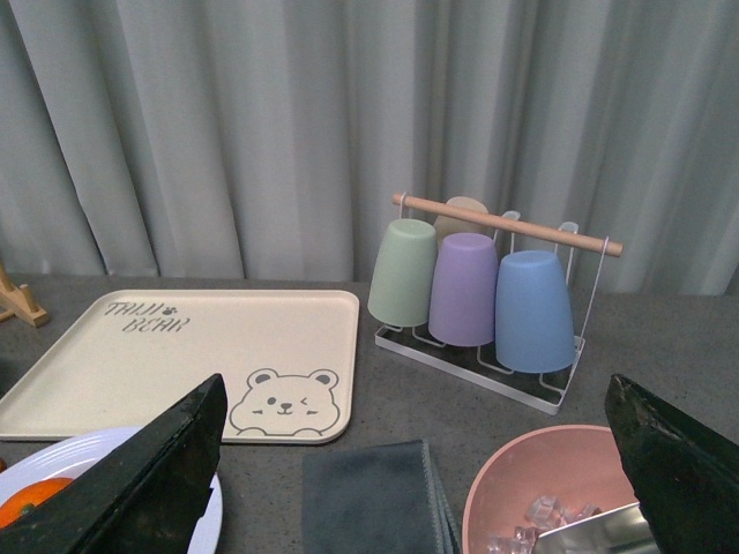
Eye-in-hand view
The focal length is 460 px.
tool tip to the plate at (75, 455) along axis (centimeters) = 20.6
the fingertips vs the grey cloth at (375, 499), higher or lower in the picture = higher
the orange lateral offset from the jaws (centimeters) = left by 26.3
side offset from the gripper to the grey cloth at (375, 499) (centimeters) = left by 0.4
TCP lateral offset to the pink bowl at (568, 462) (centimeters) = right by 14.1
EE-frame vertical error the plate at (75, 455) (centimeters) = down by 27.8
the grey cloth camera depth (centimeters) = 38.2
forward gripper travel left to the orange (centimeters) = 14.7
